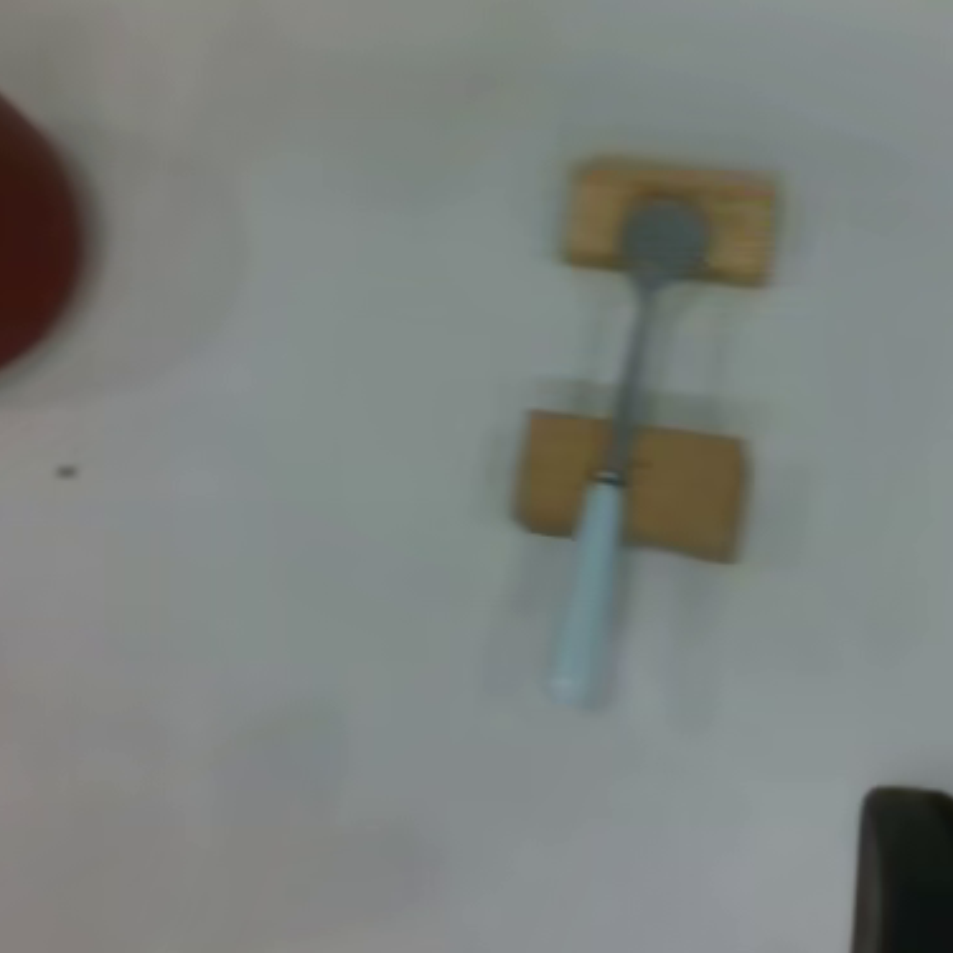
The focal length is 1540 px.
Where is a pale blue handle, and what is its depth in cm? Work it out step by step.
Position in the image: (583, 636)
Endpoints: (572, 705), (613, 483)
Span in the image = √((613 - 572)² + (705 - 483)²) = 226 px
Physical span ≈ 6.1 cm
Distance from the camera = focal length · physical span / span in the image = 1540 · 6.1 / 226 = 41.6 cm
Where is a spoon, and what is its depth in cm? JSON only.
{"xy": [669, 232], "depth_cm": 46.3}
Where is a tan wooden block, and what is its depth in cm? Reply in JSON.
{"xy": [689, 479], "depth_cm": 42.4}
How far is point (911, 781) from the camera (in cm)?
42.3
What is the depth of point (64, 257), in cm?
47.0
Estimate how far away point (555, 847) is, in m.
0.431
